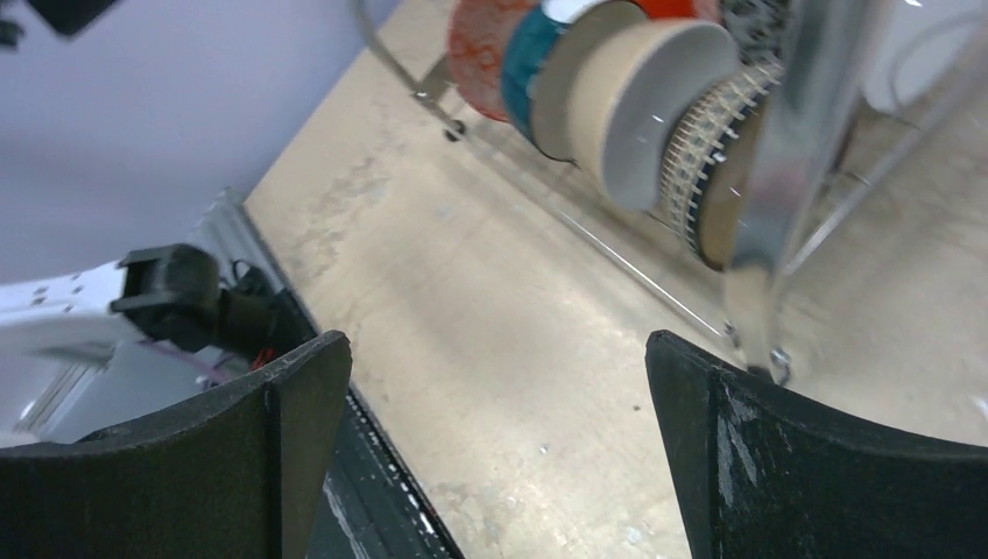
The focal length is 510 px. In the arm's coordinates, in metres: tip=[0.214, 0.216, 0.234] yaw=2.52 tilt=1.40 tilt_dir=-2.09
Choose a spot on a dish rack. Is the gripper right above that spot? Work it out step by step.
Dish rack: at (728, 302)
Where the gripper would land: (681, 448)
Offset right in the picture ≈ 0.056 m
Offset up in the picture ≈ 0.038 m
Picture right, in the arm's axes = (cos(yaw), sin(yaw)) = (cos(2.52), sin(2.52)) = (-0.813, 0.582)
Picture up, in the arm's axes = (-sin(yaw), cos(yaw)) = (-0.582, -0.813)
Move = offset right × picture right + offset up × picture up = 0.056 × (-0.813, 0.582) + 0.038 × (-0.582, -0.813) = (-0.068, 0.002) m
New position = tip + move = (0.214, 0.216) + (-0.068, 0.002) = (0.146, 0.218) m
Length of the move = √((-0.068)² + 0.002²) = 0.068 m
Lined up (within 0.02 m)? 0.068 ≥ 0.02, so no
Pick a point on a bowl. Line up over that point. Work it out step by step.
Bowl: at (663, 58)
Where the gripper would land: (681, 448)
Offset right in the picture ≈ 0.054 m (measured in the arm's xy plane; from this camera angle, the point appears left of the landing spot)
Offset up in the picture ≈ 0.172 m
Picture right, in the arm's axes = (cos(yaw), sin(yaw)) = (cos(2.52), sin(2.52)) = (-0.813, 0.582)
Picture up, in the arm's axes = (-sin(yaw), cos(yaw)) = (-0.582, -0.813)
Move = offset right × picture right + offset up × picture up = 0.054 × (-0.813, 0.582) + 0.172 × (-0.582, -0.813) = (-0.144, -0.108) m
New position = tip + move = (0.214, 0.216) + (-0.144, -0.108) = (0.070, 0.108) m
Length of the move = √((-0.144)² + (-0.108)²) = 0.180 m
Lined up before the move (within 0.02 m)? 0.180 ≥ 0.02, so no
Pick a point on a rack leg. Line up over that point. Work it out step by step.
Rack leg: at (420, 87)
Where the gripper would land: (681, 448)
Offset right in the picture ≈ -0.165 m
Offset up in the picture ≈ 0.326 m
Picture right, in the arm's axes = (cos(yaw), sin(yaw)) = (cos(2.52), sin(2.52)) = (-0.813, 0.582)
Picture up, in the arm's axes = (-sin(yaw), cos(yaw)) = (-0.582, -0.813)
Move = offset right × picture right + offset up × picture up = -0.165 × (-0.813, 0.582) + 0.326 × (-0.582, -0.813) = (-0.056, -0.361) m
New position = tip + move = (0.214, 0.216) + (-0.056, -0.361) = (0.158, -0.145) m
Length of the move = √((-0.056)² + (-0.361)²) = 0.365 m
Lined up before the move (within 0.02 m)? 0.365 ≥ 0.02, so no
